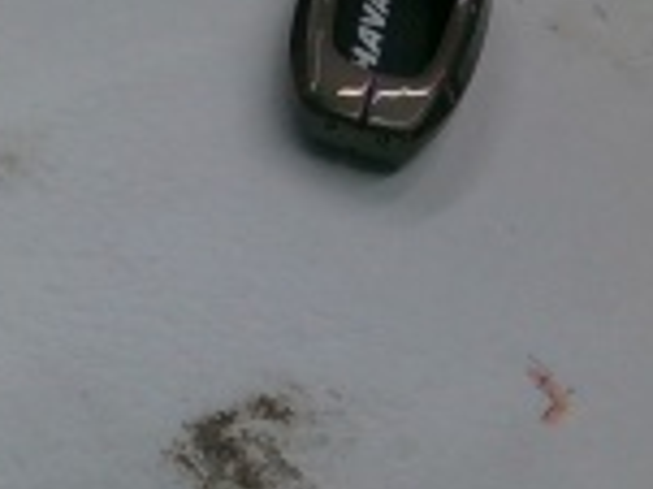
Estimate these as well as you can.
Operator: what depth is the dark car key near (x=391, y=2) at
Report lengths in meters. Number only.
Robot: 0.221
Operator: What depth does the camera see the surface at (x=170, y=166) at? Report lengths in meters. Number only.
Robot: 0.187
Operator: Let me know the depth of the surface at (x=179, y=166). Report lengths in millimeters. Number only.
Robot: 187
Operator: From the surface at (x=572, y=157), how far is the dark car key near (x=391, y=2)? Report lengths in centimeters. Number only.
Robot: 5.3
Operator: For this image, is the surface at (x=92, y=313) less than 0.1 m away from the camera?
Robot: No.
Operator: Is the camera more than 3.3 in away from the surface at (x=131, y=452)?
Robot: Yes.
